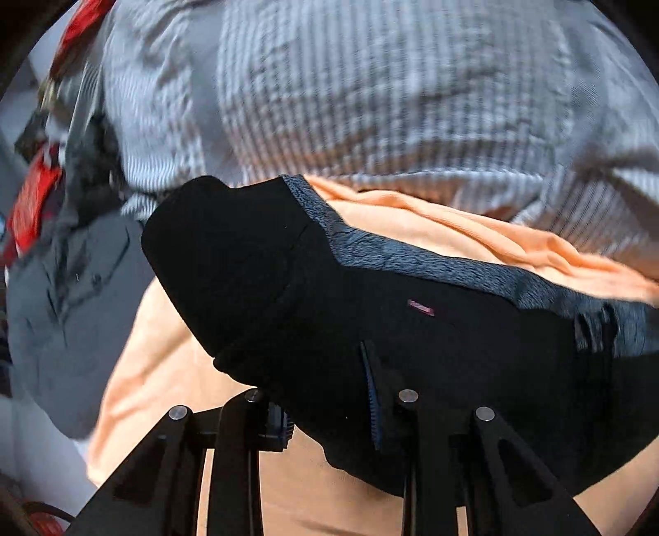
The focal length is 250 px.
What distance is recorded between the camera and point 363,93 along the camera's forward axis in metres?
0.185

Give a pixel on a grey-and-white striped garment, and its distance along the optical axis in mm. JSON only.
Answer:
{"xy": [371, 90], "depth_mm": 181}

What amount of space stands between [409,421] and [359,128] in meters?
0.234

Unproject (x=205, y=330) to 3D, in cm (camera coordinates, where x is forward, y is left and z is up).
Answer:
(7.9, 4.3, -1.8)

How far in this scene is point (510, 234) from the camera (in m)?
0.206

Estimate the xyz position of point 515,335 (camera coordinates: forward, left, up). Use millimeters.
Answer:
(162, -150, -46)

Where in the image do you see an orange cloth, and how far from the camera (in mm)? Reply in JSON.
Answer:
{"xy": [173, 371], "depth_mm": 184}

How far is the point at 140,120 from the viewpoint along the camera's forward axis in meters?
0.253

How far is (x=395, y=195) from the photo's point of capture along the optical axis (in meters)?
0.234

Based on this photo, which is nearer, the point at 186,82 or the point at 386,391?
the point at 386,391

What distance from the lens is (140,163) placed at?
12.00 inches

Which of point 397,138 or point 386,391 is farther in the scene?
point 397,138

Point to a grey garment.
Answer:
(74, 296)

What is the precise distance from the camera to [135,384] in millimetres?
179

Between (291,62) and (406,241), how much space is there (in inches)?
8.40

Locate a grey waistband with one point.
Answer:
(412, 255)

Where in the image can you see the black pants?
(412, 338)

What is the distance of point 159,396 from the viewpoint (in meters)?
0.172

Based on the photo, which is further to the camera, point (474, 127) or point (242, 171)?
point (242, 171)

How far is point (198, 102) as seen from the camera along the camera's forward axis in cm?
22.8

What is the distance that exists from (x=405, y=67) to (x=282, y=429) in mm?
263

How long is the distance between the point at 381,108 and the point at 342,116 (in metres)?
0.038
